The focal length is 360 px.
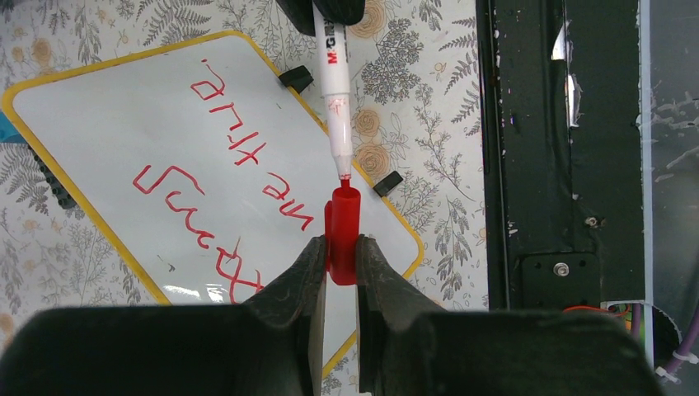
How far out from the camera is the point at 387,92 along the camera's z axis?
14.43 inches

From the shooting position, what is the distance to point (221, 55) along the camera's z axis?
1.103ft

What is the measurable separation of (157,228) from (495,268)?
314 mm

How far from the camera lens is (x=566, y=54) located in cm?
32.7

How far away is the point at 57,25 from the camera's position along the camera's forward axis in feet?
1.426

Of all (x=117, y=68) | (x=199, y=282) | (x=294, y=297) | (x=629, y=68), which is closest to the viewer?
(x=294, y=297)

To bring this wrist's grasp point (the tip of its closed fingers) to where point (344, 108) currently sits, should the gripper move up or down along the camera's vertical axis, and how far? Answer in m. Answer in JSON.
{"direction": "up", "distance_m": 0.050}

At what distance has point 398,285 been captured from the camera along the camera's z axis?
0.092 meters

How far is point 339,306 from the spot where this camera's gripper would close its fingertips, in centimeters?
15.3

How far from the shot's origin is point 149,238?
0.244 m

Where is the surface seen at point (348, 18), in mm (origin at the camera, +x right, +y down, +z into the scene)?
(-1, -56, 109)

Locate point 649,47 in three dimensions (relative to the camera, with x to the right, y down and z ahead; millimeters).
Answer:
(266, -138, 313)

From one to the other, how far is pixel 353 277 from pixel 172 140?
21.2 centimetres

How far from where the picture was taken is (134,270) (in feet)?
0.763

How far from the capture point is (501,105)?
34.6cm

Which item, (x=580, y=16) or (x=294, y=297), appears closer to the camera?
(x=294, y=297)

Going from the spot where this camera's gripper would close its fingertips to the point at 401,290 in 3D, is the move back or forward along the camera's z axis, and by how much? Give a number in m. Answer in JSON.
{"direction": "back", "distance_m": 0.061}

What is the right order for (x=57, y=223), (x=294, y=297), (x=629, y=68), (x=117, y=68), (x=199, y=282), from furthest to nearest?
(x=57, y=223)
(x=629, y=68)
(x=117, y=68)
(x=199, y=282)
(x=294, y=297)

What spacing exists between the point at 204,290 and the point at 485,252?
271mm

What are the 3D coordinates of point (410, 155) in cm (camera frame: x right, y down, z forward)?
(6.2, -4.8, 37.0)

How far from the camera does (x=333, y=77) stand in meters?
0.115

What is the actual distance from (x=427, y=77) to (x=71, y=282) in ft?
1.745

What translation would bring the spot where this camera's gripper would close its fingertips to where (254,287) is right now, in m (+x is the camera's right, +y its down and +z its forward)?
(-0.070, 0.045, 0.114)

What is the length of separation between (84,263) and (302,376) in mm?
536

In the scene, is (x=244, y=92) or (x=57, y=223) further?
(x=57, y=223)

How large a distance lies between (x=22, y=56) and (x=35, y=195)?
17.8 cm

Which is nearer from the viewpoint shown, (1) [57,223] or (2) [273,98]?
(2) [273,98]
